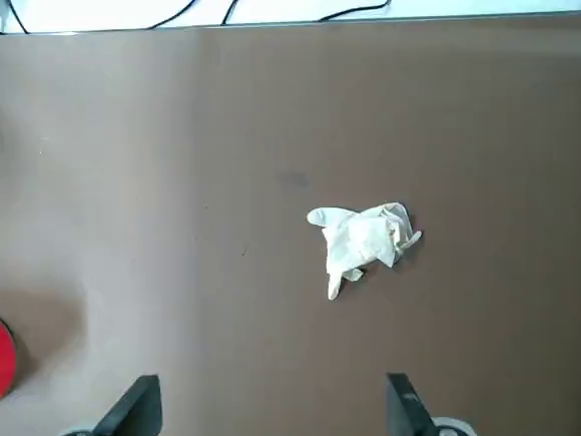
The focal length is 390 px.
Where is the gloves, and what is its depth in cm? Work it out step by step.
Position in the image: (362, 241)
Edges: (326, 253), (412, 230)
Size in the image = √((412 − 326)² + (253 − 230)²) = 89 px
Actual size ≈ 15.1 cm
Depth = focal length × actual size ÷ size in the image = 390 × 15.1 ÷ 89 = 66.2 cm
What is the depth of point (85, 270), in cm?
67.2
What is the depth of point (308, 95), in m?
0.66
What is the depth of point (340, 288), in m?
0.67
